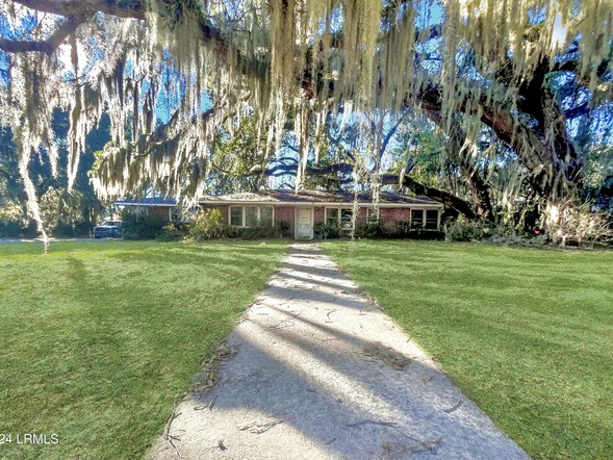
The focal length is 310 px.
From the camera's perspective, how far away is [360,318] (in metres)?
3.76

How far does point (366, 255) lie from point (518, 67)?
5.63 meters

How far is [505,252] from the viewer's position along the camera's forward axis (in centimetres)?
1003

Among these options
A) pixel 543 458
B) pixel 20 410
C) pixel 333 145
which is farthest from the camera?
pixel 333 145

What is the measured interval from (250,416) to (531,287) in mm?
5523

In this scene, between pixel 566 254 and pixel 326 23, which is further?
pixel 566 254

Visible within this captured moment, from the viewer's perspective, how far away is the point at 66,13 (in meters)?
4.22

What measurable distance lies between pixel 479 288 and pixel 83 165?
29470 millimetres

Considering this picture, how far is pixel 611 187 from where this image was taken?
11.8m

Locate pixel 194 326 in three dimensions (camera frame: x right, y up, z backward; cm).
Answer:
(-124, -106, -339)

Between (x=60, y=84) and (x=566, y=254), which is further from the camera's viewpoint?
(x=566, y=254)

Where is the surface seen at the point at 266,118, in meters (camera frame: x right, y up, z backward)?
(-0.73, 2.08, -5.71)

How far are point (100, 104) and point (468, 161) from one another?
1225 cm

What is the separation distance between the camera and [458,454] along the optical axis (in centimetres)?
160

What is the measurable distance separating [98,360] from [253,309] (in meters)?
1.83

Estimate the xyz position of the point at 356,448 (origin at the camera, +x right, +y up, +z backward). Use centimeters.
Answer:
(26, -115, -161)

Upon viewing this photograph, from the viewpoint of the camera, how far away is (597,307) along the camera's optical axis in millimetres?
4248

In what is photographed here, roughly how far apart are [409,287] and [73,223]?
26433mm

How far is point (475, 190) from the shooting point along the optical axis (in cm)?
1401

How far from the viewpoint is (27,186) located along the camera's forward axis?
4.40 meters

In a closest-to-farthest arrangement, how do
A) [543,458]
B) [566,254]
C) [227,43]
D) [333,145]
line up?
[543,458] → [227,43] → [566,254] → [333,145]

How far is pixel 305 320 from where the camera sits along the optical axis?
146 inches

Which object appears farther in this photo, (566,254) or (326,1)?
(566,254)
